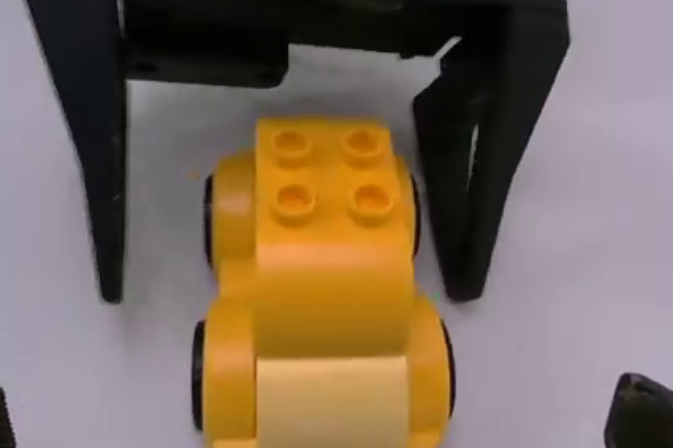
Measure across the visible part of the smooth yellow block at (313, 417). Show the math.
Physical span ≈ 3.1 cm
Edge pixels: (257, 419), (409, 415)
Span in the image = √((409 - 257)² + (419 - 415)²) = 152 px
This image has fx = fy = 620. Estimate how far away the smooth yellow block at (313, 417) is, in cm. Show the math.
Distance = focal length · physical span / span in the image = 620 · 3.1 / 152 = 12.6 cm
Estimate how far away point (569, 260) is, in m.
0.196
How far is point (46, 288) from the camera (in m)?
0.180
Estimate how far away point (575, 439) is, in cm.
15.9
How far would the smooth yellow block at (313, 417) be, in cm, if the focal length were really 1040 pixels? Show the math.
Distance = focal length · physical span / span in the image = 1040 · 3.1 / 152 = 21.2 cm
